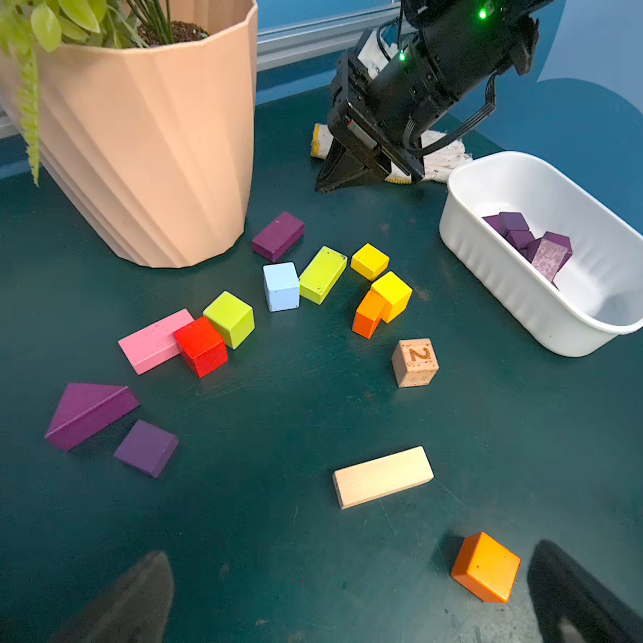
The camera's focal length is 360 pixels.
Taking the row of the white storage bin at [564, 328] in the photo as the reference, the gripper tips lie below it.
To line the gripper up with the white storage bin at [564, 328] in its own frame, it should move 8.1 inches to the right and 2.0 inches down.
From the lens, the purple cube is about 10.0 inches away.
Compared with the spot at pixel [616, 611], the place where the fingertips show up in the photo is higher.
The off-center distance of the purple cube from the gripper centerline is 5.6 inches to the left.
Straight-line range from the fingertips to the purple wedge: 9.4 inches.
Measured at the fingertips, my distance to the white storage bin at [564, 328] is 13.0 inches.
